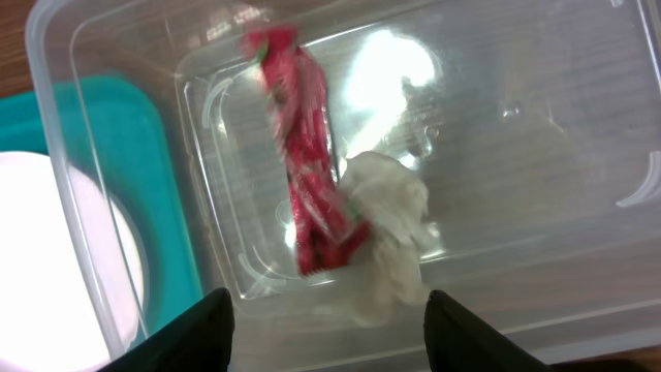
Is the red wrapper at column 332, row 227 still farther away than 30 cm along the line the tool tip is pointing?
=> no
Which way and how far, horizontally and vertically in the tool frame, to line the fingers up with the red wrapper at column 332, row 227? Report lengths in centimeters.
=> right: 0.2 cm, then down: 4.7 cm
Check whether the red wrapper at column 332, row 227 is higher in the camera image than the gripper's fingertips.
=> yes
